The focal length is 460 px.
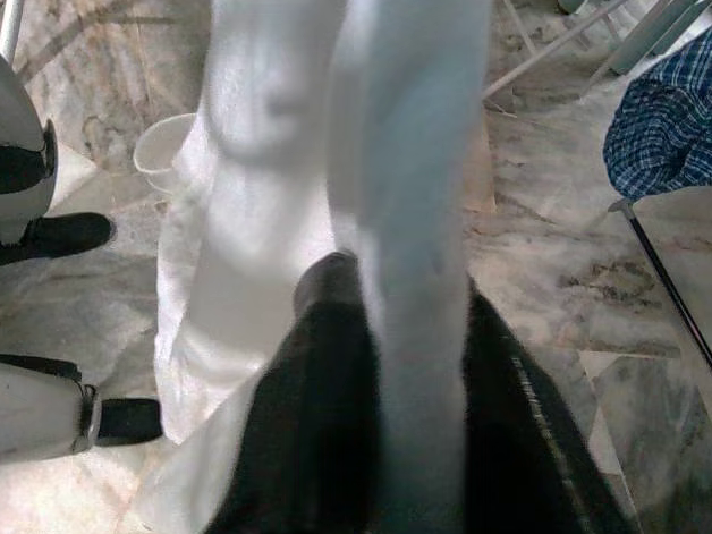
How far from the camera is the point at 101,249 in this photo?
2.504 feet

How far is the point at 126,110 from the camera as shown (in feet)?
2.790

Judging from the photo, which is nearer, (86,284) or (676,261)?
(86,284)

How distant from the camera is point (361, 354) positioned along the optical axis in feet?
0.202

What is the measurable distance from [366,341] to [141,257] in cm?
80.3

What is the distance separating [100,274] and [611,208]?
3.624 ft

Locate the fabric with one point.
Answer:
(398,221)

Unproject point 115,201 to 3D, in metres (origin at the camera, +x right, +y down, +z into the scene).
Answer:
(-0.420, -0.114, 0.795)

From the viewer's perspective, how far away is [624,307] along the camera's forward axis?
3.343 ft

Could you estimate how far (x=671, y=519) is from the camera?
0.880 m

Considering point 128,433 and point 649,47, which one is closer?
point 128,433

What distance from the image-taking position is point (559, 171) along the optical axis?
3.607 ft

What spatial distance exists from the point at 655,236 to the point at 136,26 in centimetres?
125.4

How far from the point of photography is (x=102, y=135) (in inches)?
32.45

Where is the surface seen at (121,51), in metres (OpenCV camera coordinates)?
(-0.455, -0.419, 0.883)

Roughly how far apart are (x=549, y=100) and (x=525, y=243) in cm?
42.7

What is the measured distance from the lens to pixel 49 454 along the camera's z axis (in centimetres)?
38.0

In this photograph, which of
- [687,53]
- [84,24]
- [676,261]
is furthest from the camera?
[676,261]
